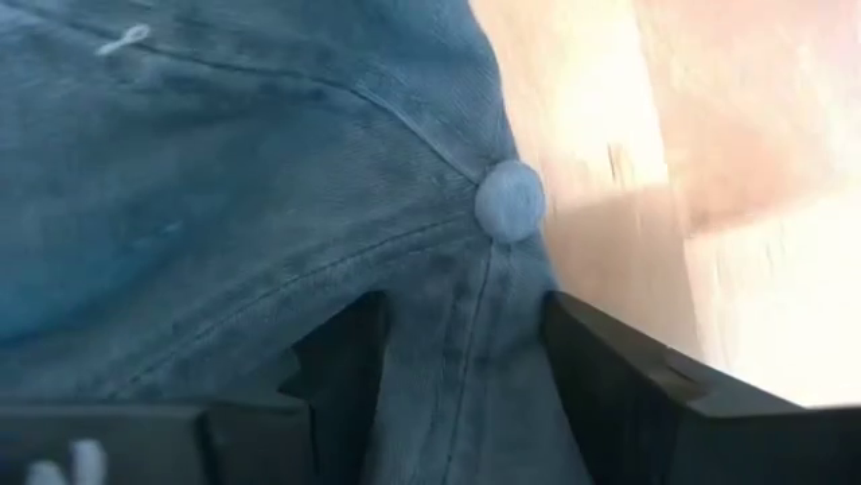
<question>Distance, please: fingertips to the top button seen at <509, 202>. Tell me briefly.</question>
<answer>The top button seen at <509, 202> is located 3.1 cm from the end effector's fingertips.</answer>
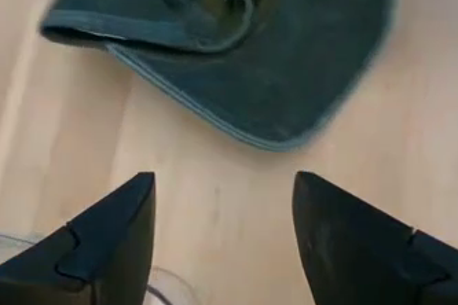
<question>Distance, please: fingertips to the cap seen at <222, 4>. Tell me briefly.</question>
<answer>The cap seen at <222, 4> is located 22.6 cm from the end effector's fingertips.</answer>
